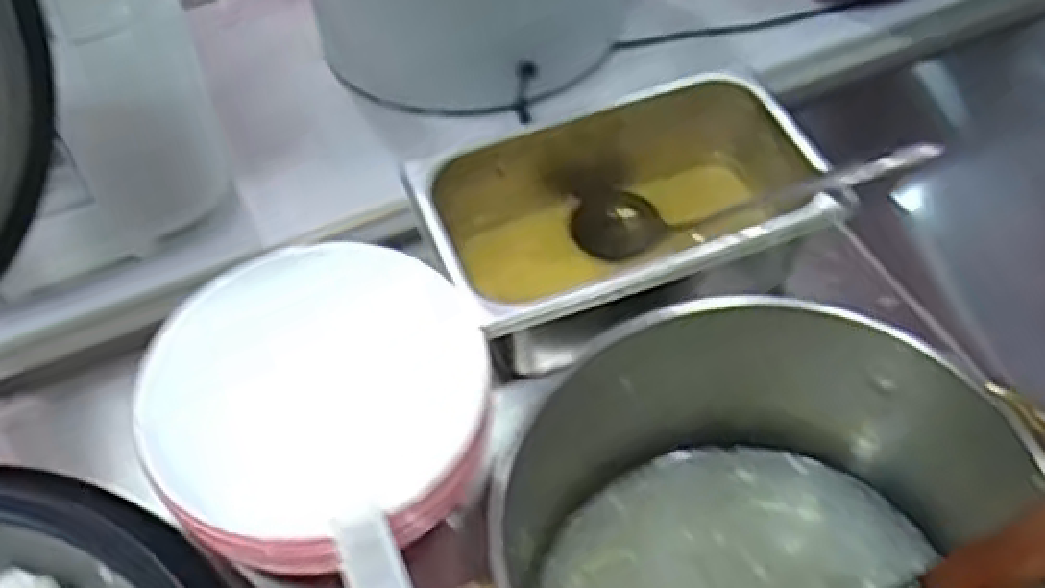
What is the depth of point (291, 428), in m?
0.601
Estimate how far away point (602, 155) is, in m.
0.704
